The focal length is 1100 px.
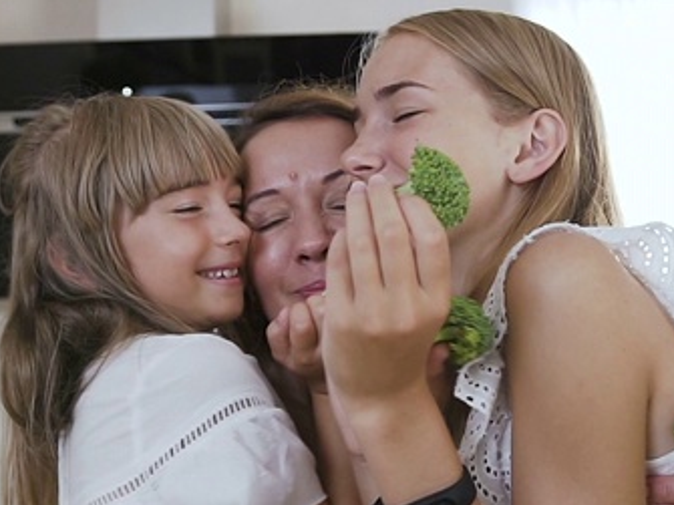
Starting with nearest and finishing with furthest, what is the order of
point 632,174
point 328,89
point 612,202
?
1. point 612,202
2. point 328,89
3. point 632,174

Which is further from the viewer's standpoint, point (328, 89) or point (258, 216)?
point (328, 89)

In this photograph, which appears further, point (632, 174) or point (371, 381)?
point (632, 174)

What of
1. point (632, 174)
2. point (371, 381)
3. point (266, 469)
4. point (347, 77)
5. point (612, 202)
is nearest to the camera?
point (371, 381)

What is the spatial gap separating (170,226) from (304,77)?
1.39 m

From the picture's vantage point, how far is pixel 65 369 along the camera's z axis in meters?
1.17

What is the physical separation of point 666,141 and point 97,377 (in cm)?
260

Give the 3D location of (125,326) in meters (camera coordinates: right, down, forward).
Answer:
(-0.22, 0.08, 1.15)

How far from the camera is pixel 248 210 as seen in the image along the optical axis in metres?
1.27

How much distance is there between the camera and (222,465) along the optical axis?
958 millimetres

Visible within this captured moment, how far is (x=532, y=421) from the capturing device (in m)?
0.84

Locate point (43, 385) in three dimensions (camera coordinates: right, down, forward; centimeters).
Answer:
(-30, 14, 116)

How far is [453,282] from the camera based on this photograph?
1031mm

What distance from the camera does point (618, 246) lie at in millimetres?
924

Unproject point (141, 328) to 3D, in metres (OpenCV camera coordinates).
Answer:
(-0.20, 0.08, 1.16)

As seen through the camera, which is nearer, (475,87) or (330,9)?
(475,87)

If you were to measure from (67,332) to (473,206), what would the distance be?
0.47 m

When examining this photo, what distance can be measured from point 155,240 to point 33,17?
2.04m

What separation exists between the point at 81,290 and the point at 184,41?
1.44 meters

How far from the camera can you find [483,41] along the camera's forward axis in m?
1.04

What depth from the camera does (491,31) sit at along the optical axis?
1.06m

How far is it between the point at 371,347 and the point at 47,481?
699mm

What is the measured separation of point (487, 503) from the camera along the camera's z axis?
0.96m
